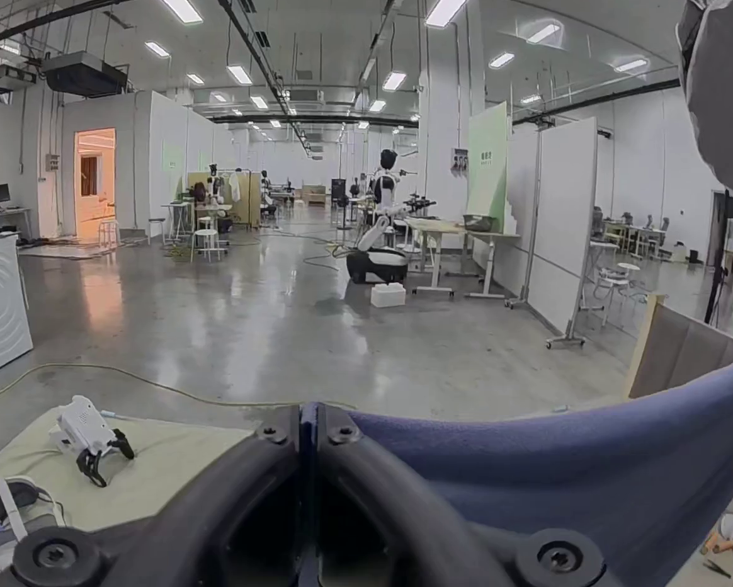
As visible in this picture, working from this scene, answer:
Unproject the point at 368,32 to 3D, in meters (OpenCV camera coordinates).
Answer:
(0.232, -5.172, 5.876)

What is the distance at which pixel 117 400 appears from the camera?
155.7cm

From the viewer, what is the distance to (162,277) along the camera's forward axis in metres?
3.842

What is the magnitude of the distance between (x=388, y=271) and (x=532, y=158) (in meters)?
1.935

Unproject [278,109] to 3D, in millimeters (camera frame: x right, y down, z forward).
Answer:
(-1755, -3817, 6559)

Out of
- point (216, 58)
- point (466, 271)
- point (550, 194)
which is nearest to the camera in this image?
point (550, 194)

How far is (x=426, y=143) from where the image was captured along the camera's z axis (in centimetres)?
545.6

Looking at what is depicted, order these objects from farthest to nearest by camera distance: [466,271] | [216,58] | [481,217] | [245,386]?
[216,58]
[466,271]
[481,217]
[245,386]

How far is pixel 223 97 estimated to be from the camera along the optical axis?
617.8cm

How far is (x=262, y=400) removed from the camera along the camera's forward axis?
1824 mm

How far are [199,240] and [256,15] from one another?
4648 millimetres

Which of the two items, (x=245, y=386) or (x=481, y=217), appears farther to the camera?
(x=481, y=217)

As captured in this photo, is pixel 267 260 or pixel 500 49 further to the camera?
pixel 500 49

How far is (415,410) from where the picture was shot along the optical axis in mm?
1867

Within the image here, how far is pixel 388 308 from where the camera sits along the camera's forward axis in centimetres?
340.3

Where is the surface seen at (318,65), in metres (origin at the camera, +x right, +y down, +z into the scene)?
(-0.909, -5.034, 6.761)

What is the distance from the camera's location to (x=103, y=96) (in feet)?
15.771

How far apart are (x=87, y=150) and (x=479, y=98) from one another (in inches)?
292.03

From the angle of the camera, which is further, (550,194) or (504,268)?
(504,268)

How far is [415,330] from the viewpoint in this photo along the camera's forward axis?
2953mm

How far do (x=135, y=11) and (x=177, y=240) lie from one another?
436.8cm

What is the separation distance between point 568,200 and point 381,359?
198.8 cm

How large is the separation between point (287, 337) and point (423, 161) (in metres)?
4.138
